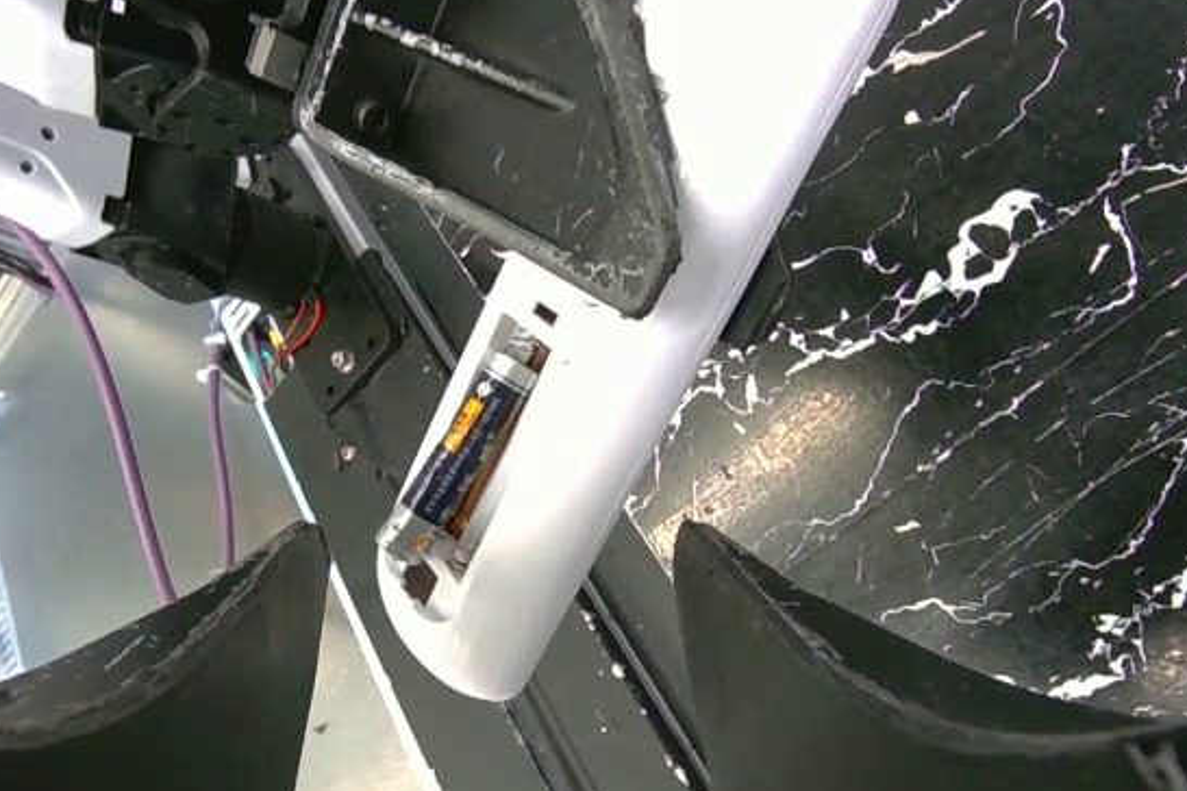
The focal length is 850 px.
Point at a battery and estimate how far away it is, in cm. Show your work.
Position in the image: (501, 383)
Endpoints: (394, 561), (530, 339)
Size in pixels = √((530 - 394)² + (561 - 339)²) = 260 px
Physical size ≈ 5.0 cm
Depth = focal length · physical size / size in pixels = 850 · 5.0 / 260 = 16.3 cm
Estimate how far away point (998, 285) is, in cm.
31.2
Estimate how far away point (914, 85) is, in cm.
34.0
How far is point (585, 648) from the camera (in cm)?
38.9
